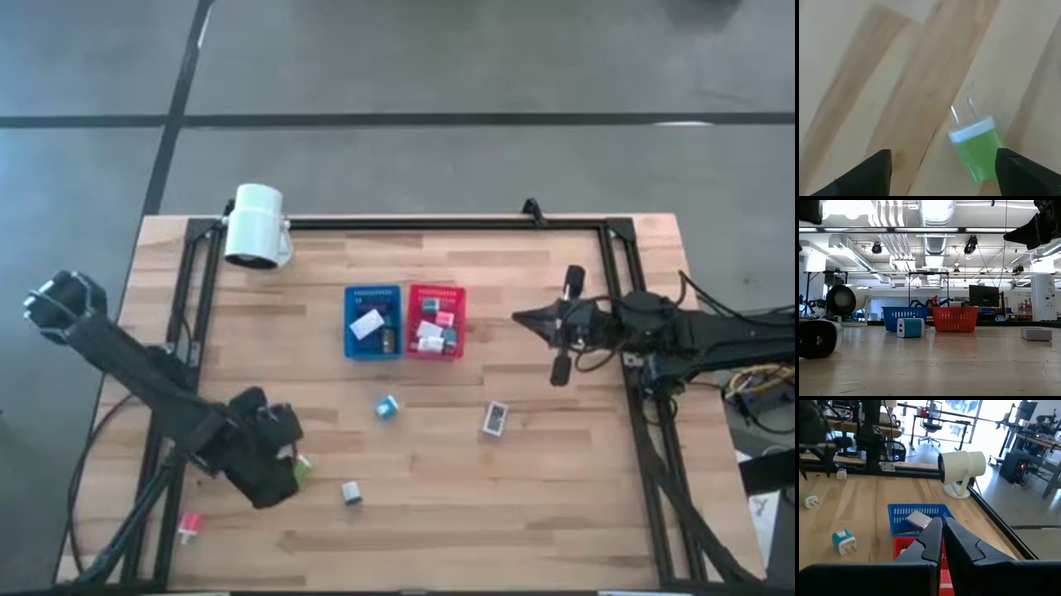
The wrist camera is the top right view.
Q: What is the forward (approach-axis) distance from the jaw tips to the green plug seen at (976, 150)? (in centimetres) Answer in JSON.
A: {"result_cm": 4.3}
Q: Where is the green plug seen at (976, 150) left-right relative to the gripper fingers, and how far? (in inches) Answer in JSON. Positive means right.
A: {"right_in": 0.9}
